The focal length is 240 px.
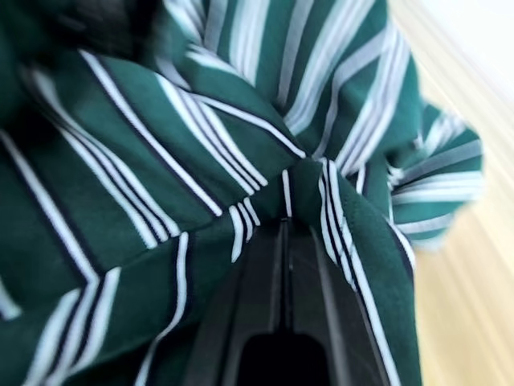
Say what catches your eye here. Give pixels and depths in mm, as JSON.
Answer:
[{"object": "cloth", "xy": [161, 161], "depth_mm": 83}]

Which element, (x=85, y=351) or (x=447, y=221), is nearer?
(x=85, y=351)

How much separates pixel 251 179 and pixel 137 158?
3.9cm

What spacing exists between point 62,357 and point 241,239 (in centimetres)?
6.4

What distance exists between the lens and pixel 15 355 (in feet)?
0.224

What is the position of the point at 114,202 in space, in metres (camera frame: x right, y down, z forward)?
(-0.049, -0.001, 0.081)

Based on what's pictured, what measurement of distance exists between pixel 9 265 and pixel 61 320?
0.076ft

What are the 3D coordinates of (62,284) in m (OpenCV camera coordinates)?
(-0.064, 0.024, 0.077)

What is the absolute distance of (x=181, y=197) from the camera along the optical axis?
0.276 feet

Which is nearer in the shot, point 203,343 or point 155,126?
point 203,343

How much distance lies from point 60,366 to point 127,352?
1.9 cm

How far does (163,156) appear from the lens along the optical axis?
82 millimetres

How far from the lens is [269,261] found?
0.068m

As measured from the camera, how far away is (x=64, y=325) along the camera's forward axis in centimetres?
7.4

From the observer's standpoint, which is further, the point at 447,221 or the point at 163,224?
the point at 447,221

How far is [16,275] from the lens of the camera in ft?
0.243

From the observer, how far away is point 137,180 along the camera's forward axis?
82mm

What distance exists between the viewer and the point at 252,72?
0.325 feet
